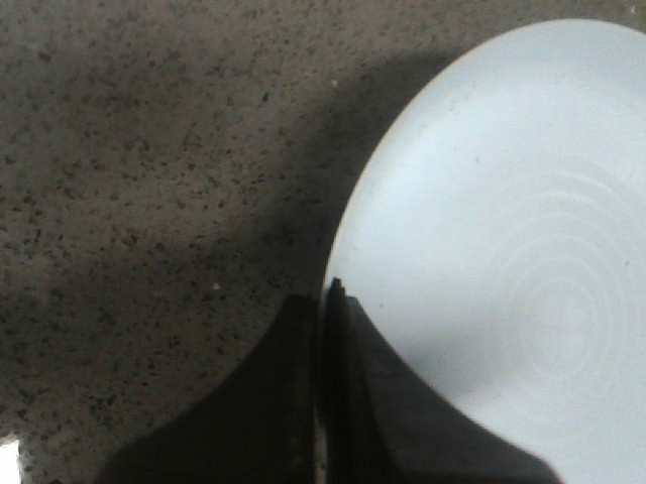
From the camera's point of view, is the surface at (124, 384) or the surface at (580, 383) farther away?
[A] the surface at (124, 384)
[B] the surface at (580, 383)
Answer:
[B]
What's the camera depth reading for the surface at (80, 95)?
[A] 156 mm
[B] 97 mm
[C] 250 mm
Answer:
[A]
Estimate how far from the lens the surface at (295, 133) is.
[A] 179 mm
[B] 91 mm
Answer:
[A]
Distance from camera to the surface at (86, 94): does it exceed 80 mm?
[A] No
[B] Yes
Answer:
[B]
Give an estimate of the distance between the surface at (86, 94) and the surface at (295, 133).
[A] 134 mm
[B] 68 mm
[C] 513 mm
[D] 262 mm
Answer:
[B]
